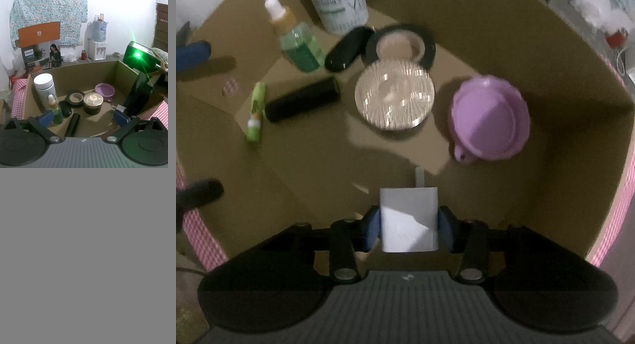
[request] Need the farther of the point at (135, 78) and the open compact at (75, 98) from the camera.
[reply] the open compact at (75, 98)
[request] Which has more distance from the camera: the white bottle at (44, 88) or the black oval case at (65, 108)?
[reply] the black oval case
[request] whether the green dropper bottle at (56, 114) is farther from the viewer than the open cardboard box at (82, 77)
True or false?
[reply] false
